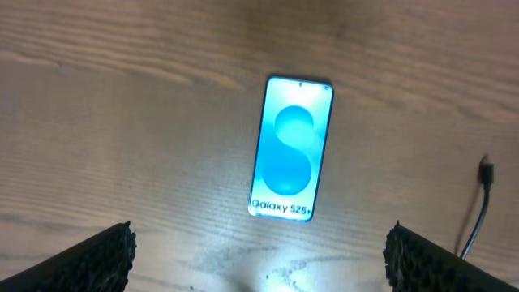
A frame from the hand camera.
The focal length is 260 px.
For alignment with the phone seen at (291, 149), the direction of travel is right.
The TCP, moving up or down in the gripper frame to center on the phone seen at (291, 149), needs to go 61 millimeters down.
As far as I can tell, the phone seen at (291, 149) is 295 millimeters from the camera.
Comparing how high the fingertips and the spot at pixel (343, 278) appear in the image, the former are higher.
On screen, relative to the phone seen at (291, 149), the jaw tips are lower.
